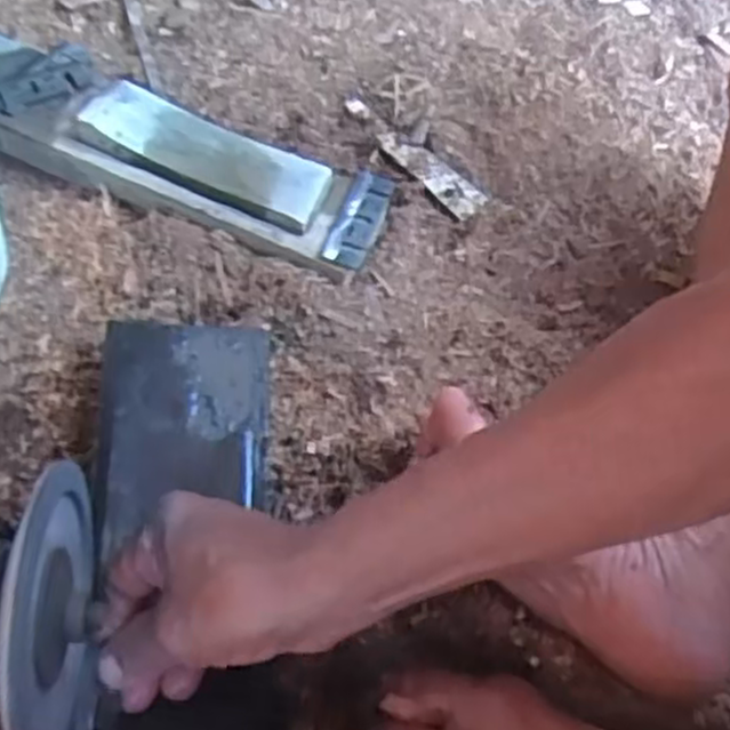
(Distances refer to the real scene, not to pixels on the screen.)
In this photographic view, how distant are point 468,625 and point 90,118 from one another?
1.369 feet

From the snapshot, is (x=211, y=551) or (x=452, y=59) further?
(x=452, y=59)

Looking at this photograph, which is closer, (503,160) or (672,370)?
(672,370)

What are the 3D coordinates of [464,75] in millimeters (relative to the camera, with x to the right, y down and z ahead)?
(83, -243, 753)

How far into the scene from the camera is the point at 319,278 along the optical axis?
60.3 centimetres

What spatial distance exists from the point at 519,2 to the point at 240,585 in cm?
64.8

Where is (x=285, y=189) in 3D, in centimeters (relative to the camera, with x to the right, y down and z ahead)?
(-5.5, -12.0, 61.1)

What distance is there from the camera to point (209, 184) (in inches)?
24.23

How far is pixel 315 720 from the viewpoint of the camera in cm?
44.8

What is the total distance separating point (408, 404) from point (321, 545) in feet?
0.733

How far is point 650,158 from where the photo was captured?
722 mm

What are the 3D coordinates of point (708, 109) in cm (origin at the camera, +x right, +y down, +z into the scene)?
(28.9, -21.5, 75.7)

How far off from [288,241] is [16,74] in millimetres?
243

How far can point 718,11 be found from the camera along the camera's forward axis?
2.697ft

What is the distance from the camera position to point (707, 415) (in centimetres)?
33.1

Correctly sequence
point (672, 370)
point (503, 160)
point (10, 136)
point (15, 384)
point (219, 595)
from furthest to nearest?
point (503, 160)
point (10, 136)
point (15, 384)
point (219, 595)
point (672, 370)

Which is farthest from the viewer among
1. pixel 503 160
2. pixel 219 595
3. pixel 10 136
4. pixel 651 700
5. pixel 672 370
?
pixel 503 160

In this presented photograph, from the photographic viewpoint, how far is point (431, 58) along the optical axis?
2.507 feet

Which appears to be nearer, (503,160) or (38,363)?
(38,363)

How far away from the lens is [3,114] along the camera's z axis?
0.628 m

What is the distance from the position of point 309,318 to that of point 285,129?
18.8 cm

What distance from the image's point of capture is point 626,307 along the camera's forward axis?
2.104ft

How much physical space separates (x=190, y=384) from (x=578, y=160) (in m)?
0.375
